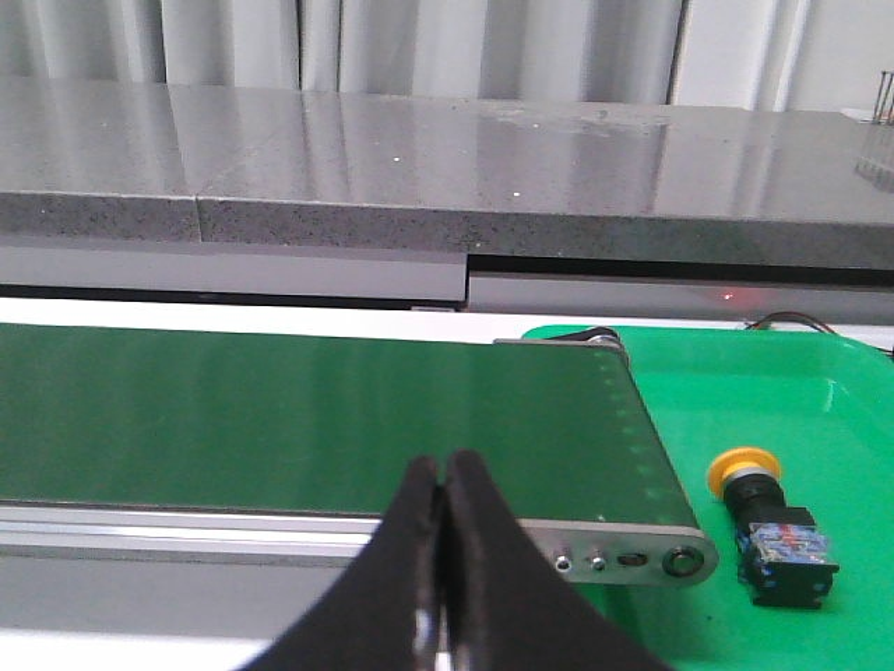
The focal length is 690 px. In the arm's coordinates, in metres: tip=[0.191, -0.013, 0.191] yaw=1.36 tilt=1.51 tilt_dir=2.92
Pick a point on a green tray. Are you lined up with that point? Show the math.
Green tray: pixel (837, 421)
Spot straight below the gripper: below the image
Offset right in the image: about 0.264 m
Offset up in the image: about 0.309 m
Image right, in the arm's axes = (cos(yaw), sin(yaw)) = (cos(1.36), sin(1.36)) = (0.209, 0.978)
Image up, in the arm's axes = (-sin(yaw), cos(yaw)) = (-0.978, 0.209)
Move = offset right * image right + offset up * image up = 0.264 * (0.209, 0.978) + 0.309 * (-0.978, 0.209) = (-0.247, 0.323) m
Goal = tip + move = (0.191, -0.013) + (-0.247, 0.323) = (-0.056, 0.310) m
Length of the move = sqrt((-0.247)^2 + 0.323^2) = 0.407 m
Lined up (within 0.02 m)? 0.407 >= 0.02, so no
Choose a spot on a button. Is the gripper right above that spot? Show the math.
Button: pixel (773, 527)
Spot straight below the gripper: below the image
Offset right in the image: about 0.153 m
Offset up in the image: about 0.167 m
Image right, in the arm's axes = (cos(yaw), sin(yaw)) = (cos(1.36), sin(1.36)) = (0.209, 0.978)
Image up, in the arm's axes = (-sin(yaw), cos(yaw)) = (-0.978, 0.209)
Move = offset right * image right + offset up * image up = 0.153 * (0.209, 0.978) + 0.167 * (-0.978, 0.209) = (-0.131, 0.185) m
Goal = tip + move = (0.191, -0.013) + (-0.131, 0.185) = (0.060, 0.172) m
Length of the move = sqrt((-0.131)^2 + 0.185^2) = 0.227 m
Lined up (within 0.02 m)? 0.227 >= 0.02, so no
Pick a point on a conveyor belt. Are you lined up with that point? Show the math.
Conveyor belt: pixel (306, 411)
Spot straight below the gripper: below the image
Offset right in the image: about -0.069 m
Offset up in the image: about 0.195 m
Image right, in the arm's axes = (cos(yaw), sin(yaw)) = (cos(1.36), sin(1.36)) = (0.209, 0.978)
Image up, in the arm's axes = (-sin(yaw), cos(yaw)) = (-0.978, 0.209)
Move = offset right * image right + offset up * image up = -0.069 * (0.209, 0.978) + 0.195 * (-0.978, 0.209) = (-0.205, -0.027) m
Goal = tip + move = (0.191, -0.013) + (-0.205, -0.027) = (-0.014, -0.040) m
Length of the move = sqrt((-0.205)^2 + (-0.027)^2) = 0.207 m
Lined up (within 0.02 m)? 0.207 >= 0.02, so no
